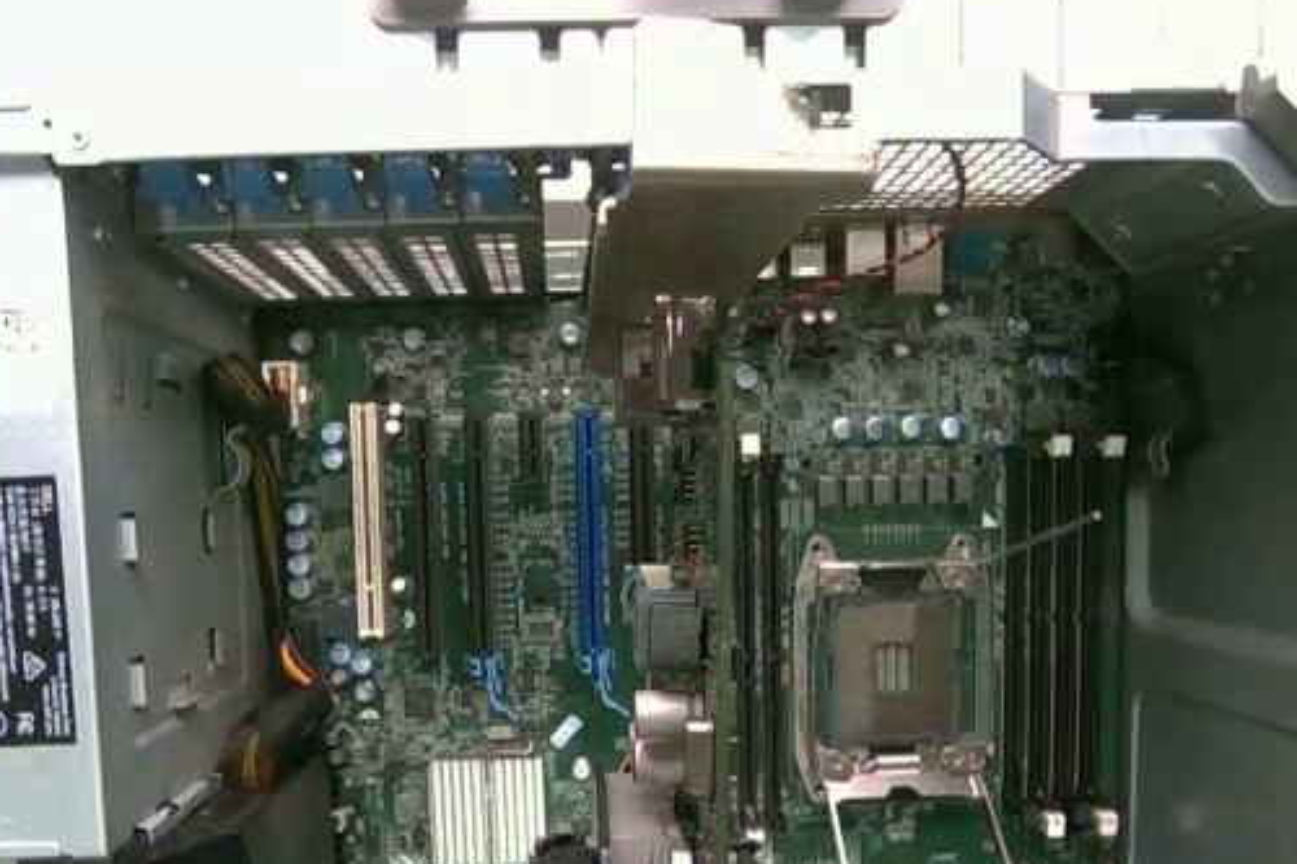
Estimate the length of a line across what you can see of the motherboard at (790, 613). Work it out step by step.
Real size ≈ 31.0 cm
Edge pixels: (312, 630), (1118, 602)
Apparent size = √((1118 − 312)² + (630 − 602)²) = 806 px
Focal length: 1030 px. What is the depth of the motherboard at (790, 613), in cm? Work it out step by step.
Distance from the camera = focal length × real size ÷ apparent size = 1030 × 31.0 ÷ 806 = 39.6 cm
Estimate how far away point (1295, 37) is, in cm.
40.0
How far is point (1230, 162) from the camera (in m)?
0.252
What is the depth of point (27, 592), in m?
0.241
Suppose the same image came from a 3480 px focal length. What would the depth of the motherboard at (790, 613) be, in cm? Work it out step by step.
Distance from the camera = focal length × real size ÷ apparent size = 3480 × 31.0 ÷ 806 = 133.8 cm
